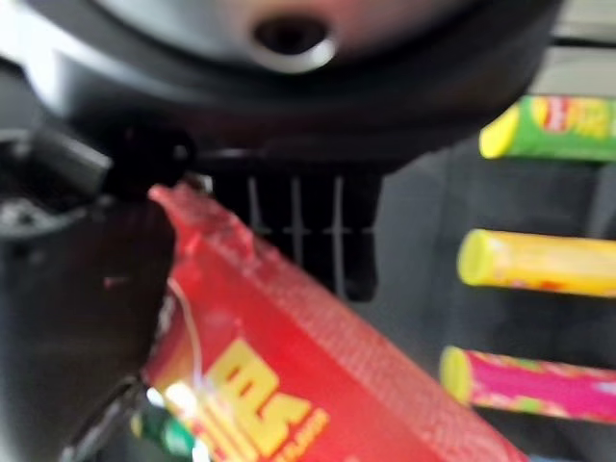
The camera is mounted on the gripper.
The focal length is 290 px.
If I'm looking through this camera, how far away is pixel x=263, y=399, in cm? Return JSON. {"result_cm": 8.1}
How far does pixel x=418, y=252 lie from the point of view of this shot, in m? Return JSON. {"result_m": 0.409}
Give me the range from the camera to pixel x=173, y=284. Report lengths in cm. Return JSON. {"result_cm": 8.7}
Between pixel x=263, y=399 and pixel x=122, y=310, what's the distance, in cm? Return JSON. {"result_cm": 4.4}
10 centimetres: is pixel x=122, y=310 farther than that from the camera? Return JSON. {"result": false}
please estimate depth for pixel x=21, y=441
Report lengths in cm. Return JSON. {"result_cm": 6.0}
